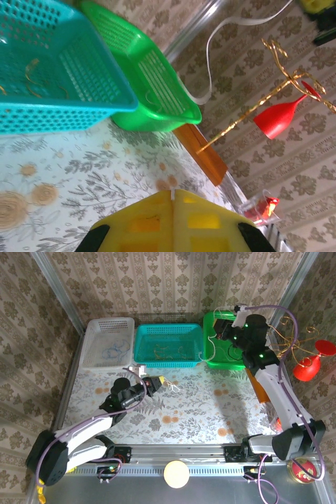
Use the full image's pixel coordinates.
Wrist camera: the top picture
Measure the straight-line distance from the spot at [8, 186] to the spot at [87, 82]. Measure in metres. No need to be exact.
0.22
distance the spot at [217, 207] and the spot at [50, 174]
Measure in metres. No need to be exact.
0.27
distance camera the spot at [15, 50]
Measure in metres. No need to be exact.
0.36
